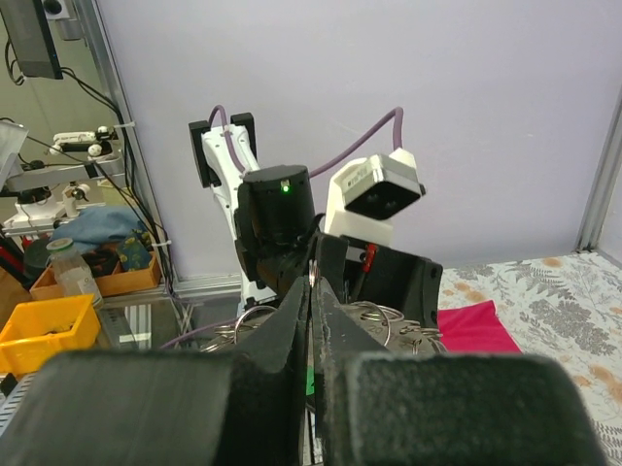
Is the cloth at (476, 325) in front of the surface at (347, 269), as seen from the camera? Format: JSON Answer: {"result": false}
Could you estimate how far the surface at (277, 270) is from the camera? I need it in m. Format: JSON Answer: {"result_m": 0.323}
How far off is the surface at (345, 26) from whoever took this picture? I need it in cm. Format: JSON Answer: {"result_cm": 69.0}
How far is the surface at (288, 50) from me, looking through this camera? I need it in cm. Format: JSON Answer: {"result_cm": 70.2}
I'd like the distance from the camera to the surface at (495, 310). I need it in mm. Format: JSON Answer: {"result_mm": 735}
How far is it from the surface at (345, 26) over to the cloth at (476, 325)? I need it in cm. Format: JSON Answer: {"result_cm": 59.2}
